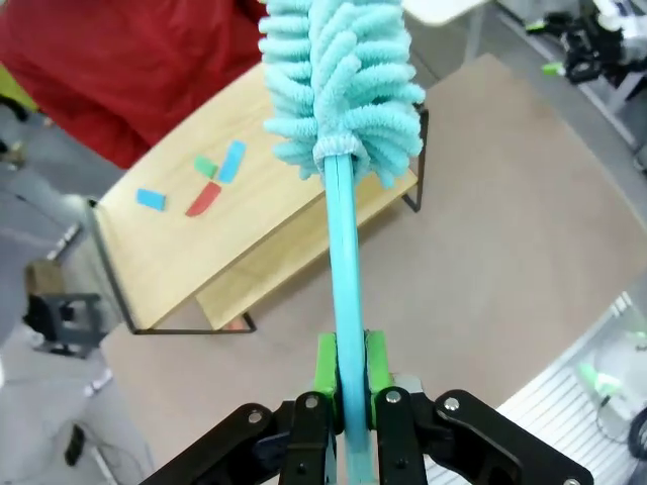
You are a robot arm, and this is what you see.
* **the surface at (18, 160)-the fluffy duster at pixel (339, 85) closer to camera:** The fluffy duster at pixel (339, 85).
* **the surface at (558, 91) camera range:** 154.6 centimetres.
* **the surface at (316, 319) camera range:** 69.2 centimetres.
